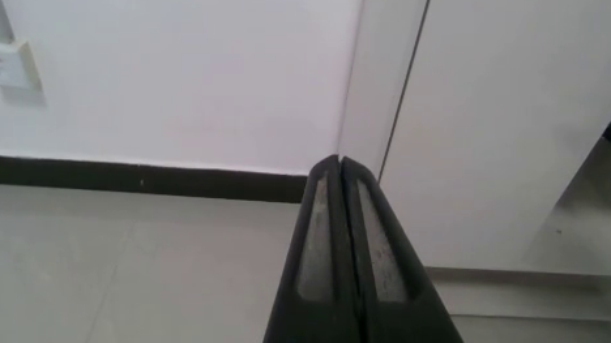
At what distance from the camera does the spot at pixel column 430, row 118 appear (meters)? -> Roughly 0.419 meters.
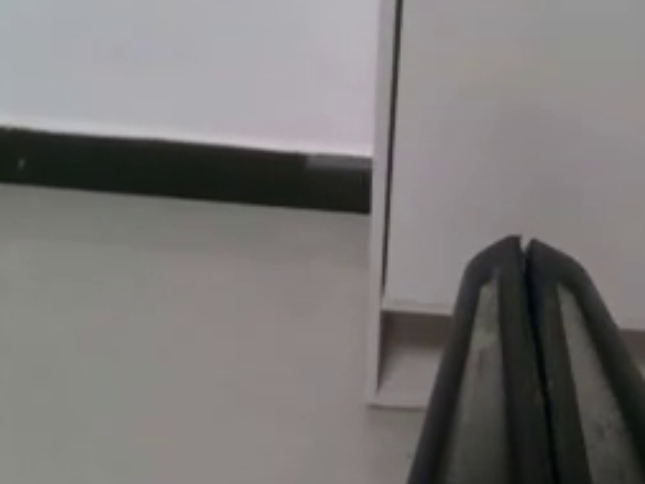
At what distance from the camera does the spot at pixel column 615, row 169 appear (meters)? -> Roughly 0.471 meters.
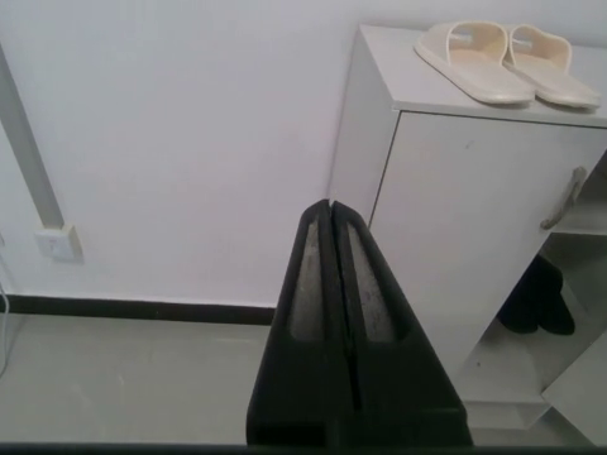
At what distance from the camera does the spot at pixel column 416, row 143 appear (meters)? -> Roughly 0.397 meters.
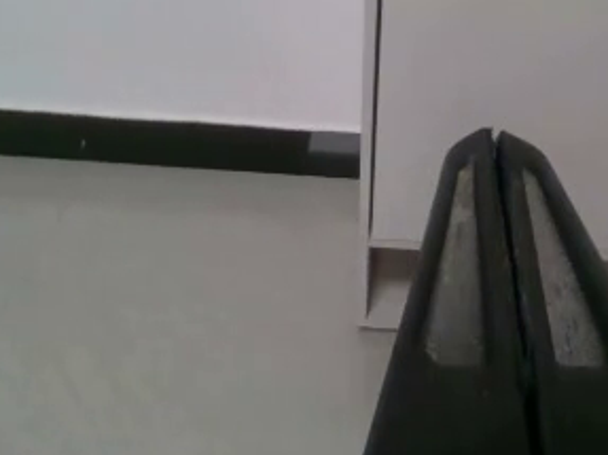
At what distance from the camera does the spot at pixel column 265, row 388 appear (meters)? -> Roughly 0.660 meters.
